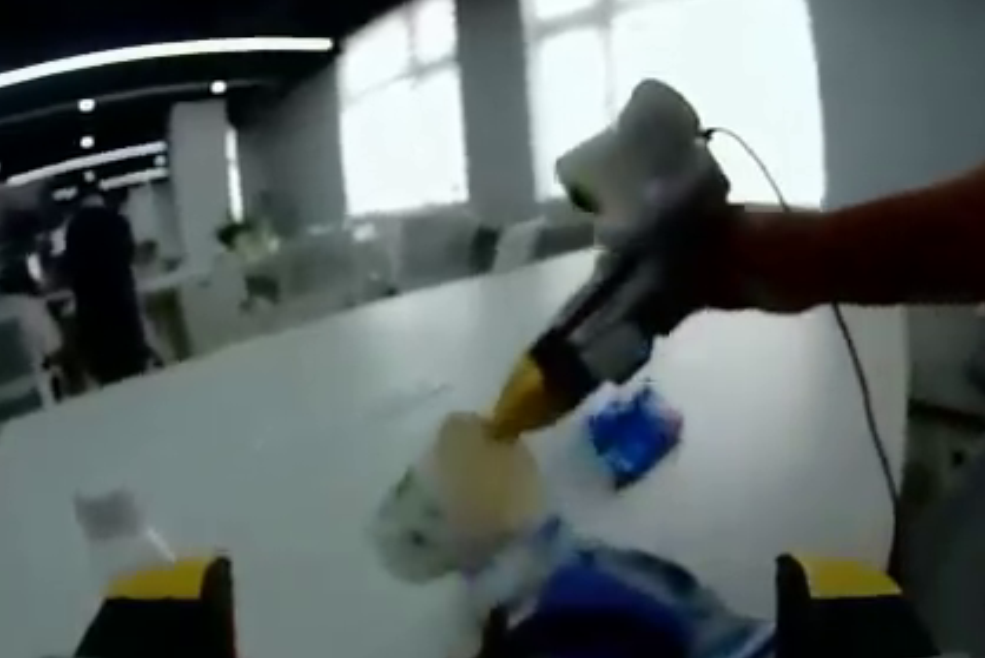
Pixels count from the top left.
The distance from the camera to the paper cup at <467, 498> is 22.9 cm.
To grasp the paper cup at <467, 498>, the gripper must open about 5.8 cm.
